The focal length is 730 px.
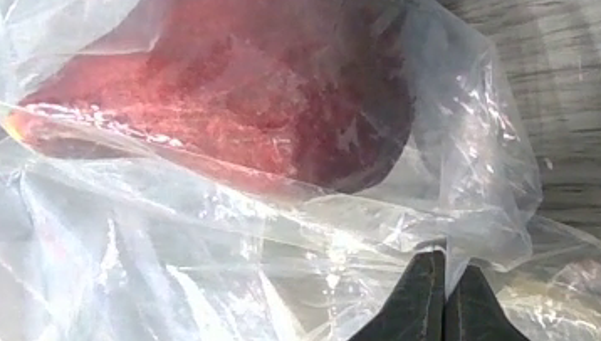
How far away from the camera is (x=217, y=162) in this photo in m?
0.119

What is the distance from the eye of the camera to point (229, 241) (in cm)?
15.7

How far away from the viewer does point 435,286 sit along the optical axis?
121 mm

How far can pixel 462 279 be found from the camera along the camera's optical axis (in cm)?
12.4

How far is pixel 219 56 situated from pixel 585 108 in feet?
0.198

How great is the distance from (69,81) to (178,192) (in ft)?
0.121

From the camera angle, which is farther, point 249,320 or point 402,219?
point 249,320

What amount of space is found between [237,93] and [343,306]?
0.172ft

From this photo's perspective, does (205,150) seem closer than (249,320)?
Yes

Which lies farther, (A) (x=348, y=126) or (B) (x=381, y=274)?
(B) (x=381, y=274)

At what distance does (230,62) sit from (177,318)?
0.234ft

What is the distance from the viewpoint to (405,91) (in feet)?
0.397

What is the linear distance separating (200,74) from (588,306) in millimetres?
80

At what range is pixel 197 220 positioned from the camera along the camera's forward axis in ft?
0.523

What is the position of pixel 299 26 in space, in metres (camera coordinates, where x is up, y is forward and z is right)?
(0.023, 0.118, 0.000)

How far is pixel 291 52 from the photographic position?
0.382ft

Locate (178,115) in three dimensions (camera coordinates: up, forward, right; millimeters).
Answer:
(8, 118, -18)

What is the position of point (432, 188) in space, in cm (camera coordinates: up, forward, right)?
(-0.3, 12.5, 2.3)

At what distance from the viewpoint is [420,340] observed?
9.6 cm

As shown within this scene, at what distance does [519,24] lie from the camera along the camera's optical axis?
120mm
